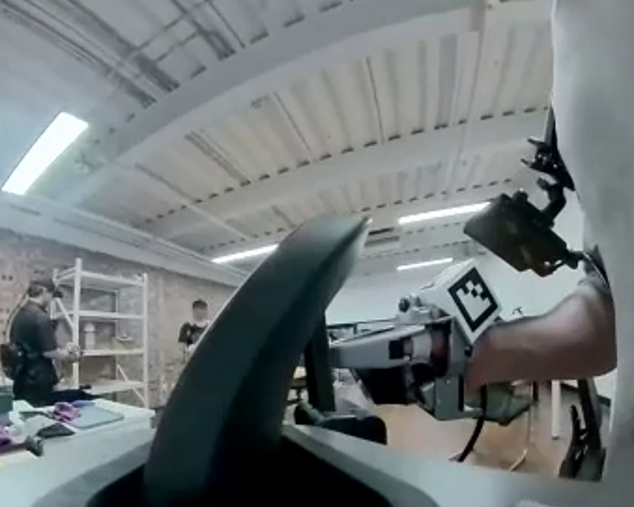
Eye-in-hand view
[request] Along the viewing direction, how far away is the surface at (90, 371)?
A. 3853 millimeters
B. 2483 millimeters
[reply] B. 2483 millimeters
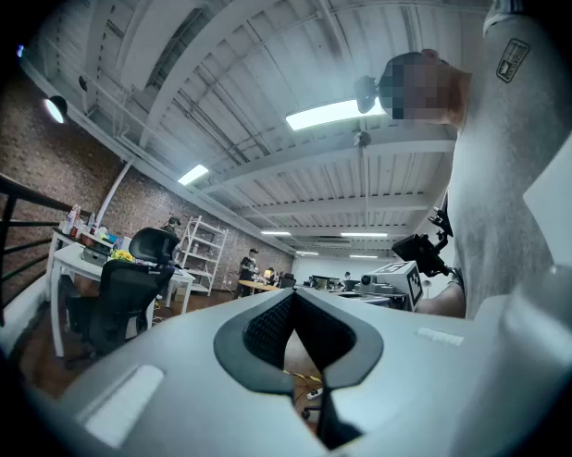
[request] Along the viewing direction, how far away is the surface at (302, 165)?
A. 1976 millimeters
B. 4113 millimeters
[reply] A. 1976 millimeters
